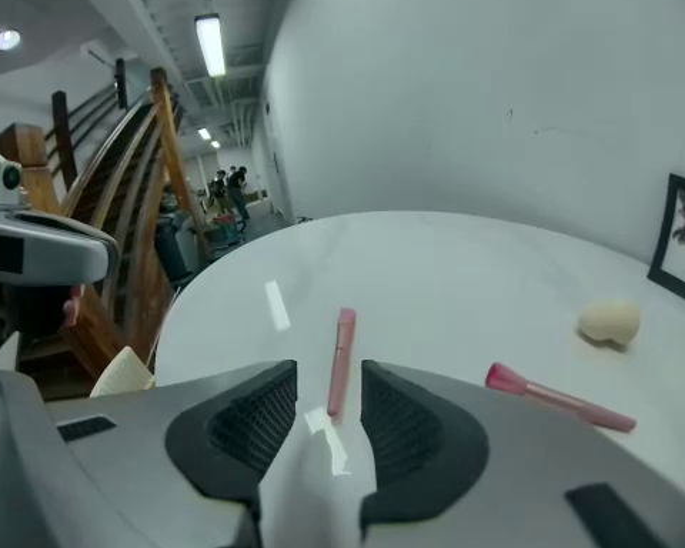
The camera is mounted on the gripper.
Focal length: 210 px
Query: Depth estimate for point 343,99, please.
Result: I'd estimate 83.1 cm.
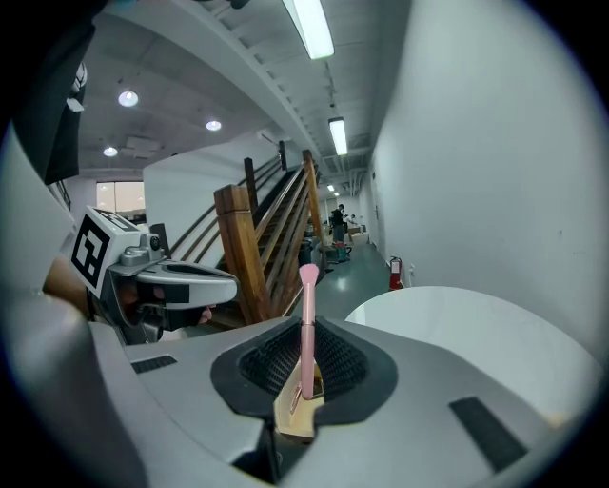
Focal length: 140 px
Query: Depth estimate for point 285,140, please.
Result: I'd estimate 474.3 cm.
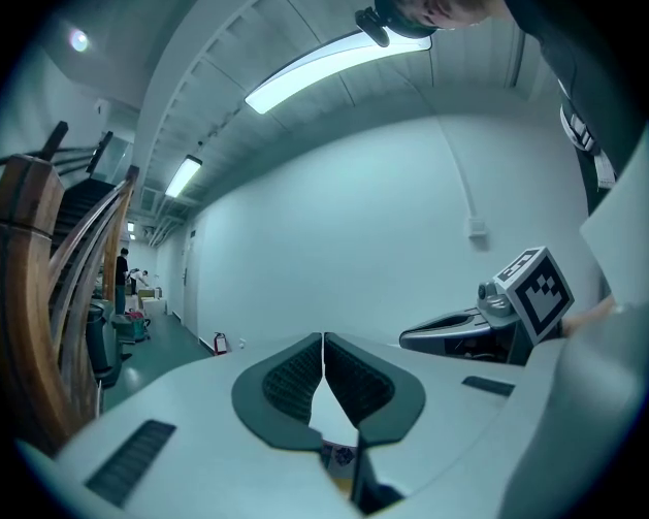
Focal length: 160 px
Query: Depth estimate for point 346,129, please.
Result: I'd estimate 108.2 cm.
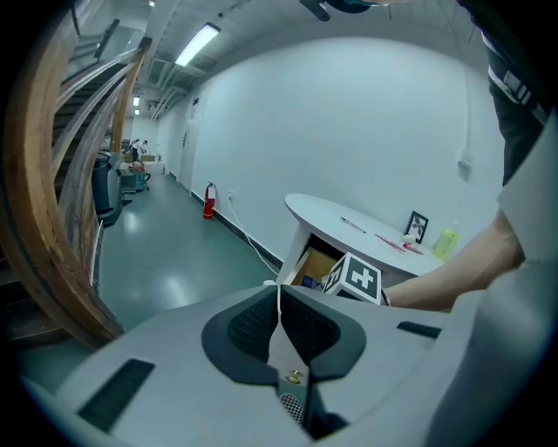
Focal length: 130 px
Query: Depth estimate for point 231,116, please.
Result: I'd estimate 132.2 cm.
